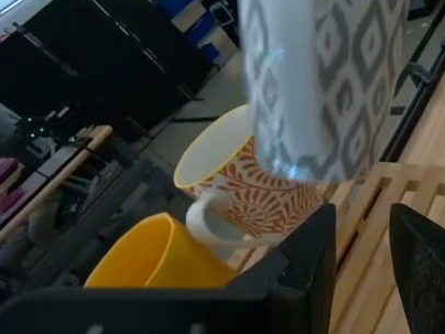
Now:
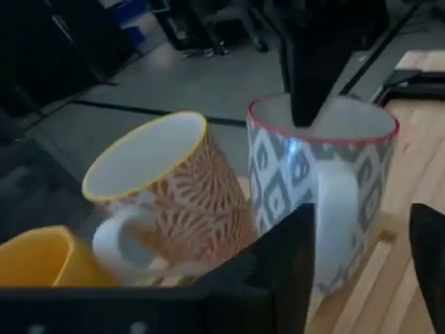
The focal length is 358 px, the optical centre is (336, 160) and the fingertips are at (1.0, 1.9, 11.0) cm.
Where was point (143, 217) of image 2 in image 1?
[221, 197]
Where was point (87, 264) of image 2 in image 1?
[186, 241]
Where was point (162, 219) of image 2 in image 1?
[237, 198]
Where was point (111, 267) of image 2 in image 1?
[207, 242]
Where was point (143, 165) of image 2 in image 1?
[218, 157]
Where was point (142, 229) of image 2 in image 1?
[223, 208]
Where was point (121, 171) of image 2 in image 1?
[200, 162]
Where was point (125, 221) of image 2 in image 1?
[207, 202]
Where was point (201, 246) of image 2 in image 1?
[273, 219]
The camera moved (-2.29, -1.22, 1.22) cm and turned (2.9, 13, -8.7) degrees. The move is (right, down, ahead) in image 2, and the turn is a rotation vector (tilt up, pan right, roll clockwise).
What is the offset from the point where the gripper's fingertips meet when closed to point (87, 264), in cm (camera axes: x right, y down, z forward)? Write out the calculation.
Match in image 1: (186, 241)
Lens distortion: small, but the parallax is too slight for a reliable depth
Depth by eye ≈ 19.0 cm
Right of the camera ≈ -13.4 cm
Down from the camera ≈ 5.6 cm
Offset = (right, down, depth) − fingertips = (-13.4, 5.6, 19.0) − (1.0, 1.9, 11.0) = (-14.4, 3.7, 8.0) cm
If I closed now, would that point be between the fingertips? no
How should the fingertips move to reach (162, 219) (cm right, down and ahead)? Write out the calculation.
Match in image 1: (237, 198)
Lens distortion: small
Corrected for the turn = (237, 198) rotated by (-2.9, -13, 8.7) degrees = (135, 197)
Parallax in x = 135 − 162 = -27 px
Pixels from centre = 135 − 336 = -201 px
Depth = (focal length × move right − pixels from centre × move ahead) ÷ parallax = (358 × (-2.29) − (-201) × 1.22) ÷ (-27) = (-819.82 − (-245.22)) ÷ (-27) = -574.6 ÷ (-27) = 21.3 cm
Right of the camera = (x − centre x) × depth ÷ focal length = (162 − 336) × 21.3 ÷ 358 = -10.4 cm
Down from the camera = (y − centre y) × depth ÷ focal length = (219 − 160) × 21.3 ÷ 358 = 3.5 cm
Offset = (right, down, depth) − fingertips = (-10.4, 3.5, 21.3) − (1.0, 1.9, 11.0) = (-11.4, 1.6, 10.3) cm
If I closed now, would that point be between the fingertips? no
